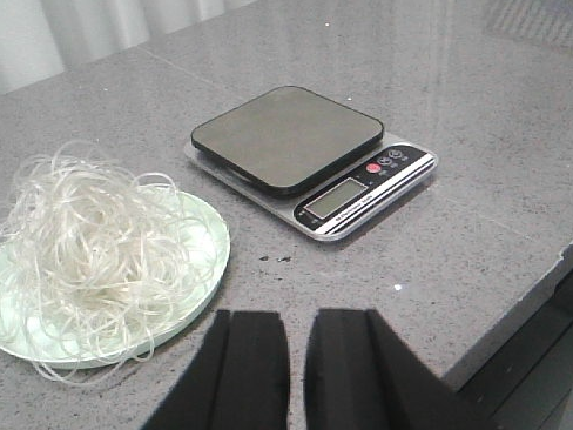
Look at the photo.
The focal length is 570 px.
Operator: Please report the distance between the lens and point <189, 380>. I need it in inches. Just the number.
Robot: 3.5
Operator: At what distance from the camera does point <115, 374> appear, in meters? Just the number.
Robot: 0.375
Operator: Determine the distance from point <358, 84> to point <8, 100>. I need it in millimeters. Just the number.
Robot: 426
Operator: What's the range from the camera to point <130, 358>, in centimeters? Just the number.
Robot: 38.4
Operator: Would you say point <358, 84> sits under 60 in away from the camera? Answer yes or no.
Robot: yes
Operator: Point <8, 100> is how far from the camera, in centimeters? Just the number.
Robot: 71.6
